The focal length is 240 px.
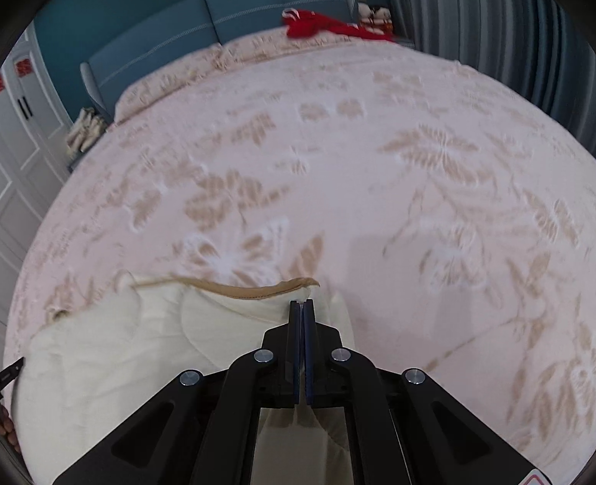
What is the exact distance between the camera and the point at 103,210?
33.7 cm

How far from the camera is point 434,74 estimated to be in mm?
461

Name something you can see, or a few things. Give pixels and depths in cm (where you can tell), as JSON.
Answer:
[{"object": "pale pink bedspread", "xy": [377, 153], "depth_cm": 25.2}, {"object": "teal wall", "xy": [89, 19]}, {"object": "teal padded headboard", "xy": [223, 26]}]

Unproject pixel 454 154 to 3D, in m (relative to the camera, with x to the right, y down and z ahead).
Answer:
(0.192, -0.111, 0.233)

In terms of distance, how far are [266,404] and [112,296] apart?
24.1 centimetres

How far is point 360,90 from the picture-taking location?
0.396m

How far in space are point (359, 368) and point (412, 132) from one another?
311mm

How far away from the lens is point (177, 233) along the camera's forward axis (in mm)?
236

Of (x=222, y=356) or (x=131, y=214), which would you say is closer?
(x=222, y=356)

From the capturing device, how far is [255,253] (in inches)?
7.81

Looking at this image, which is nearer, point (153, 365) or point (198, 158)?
point (153, 365)

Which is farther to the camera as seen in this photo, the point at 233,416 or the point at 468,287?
the point at 468,287

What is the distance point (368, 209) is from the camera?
0.664ft

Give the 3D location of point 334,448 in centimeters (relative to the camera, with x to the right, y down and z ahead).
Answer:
(2.1, 11.9, 9.8)

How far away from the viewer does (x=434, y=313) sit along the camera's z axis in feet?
0.445

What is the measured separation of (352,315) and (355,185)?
130mm

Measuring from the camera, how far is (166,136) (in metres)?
0.460

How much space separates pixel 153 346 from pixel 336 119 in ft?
1.191
